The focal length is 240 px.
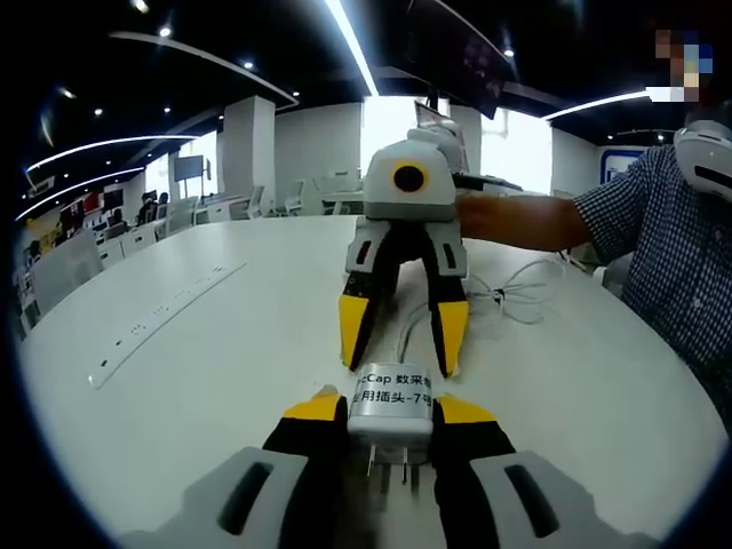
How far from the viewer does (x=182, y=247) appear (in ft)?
1.572

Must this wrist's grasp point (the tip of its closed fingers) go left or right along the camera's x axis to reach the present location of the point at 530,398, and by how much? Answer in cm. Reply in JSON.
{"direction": "right", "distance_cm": 10.1}

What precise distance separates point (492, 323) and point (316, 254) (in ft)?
0.955

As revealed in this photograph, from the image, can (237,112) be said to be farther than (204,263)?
Yes

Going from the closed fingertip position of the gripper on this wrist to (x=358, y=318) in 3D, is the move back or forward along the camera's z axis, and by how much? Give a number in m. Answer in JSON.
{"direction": "forward", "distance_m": 0.042}

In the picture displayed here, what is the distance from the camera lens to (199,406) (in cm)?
11.0

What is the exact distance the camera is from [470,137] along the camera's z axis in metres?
3.599

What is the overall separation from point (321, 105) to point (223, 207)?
9.450ft

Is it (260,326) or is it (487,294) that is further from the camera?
(487,294)

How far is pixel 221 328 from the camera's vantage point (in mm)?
191

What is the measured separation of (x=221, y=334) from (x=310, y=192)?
430.3 centimetres

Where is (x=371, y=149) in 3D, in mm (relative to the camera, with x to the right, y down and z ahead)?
(-191, -2488, 4029)

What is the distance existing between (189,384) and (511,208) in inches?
16.03

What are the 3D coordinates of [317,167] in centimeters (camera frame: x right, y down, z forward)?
(-125.1, -224.7, 423.3)

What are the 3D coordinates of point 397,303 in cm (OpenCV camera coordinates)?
(1.6, 2.1, 24.4)

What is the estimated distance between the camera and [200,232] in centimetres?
65.1

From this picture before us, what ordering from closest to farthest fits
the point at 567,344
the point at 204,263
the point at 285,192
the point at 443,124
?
1. the point at 567,344
2. the point at 204,263
3. the point at 443,124
4. the point at 285,192

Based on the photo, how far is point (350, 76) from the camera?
2.912 meters

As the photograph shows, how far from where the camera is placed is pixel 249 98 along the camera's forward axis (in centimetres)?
272.7

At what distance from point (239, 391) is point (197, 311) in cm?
14.6

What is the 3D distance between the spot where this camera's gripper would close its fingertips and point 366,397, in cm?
3.4

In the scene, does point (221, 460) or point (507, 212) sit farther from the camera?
point (507, 212)

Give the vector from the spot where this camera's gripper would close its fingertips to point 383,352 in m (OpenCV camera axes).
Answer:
(0.004, 0.002, 0.051)

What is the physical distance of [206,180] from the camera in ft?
11.452

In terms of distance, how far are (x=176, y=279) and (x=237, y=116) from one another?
14.368 ft

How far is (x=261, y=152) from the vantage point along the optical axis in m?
3.351

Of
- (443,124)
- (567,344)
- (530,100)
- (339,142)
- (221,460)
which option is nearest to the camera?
(221,460)
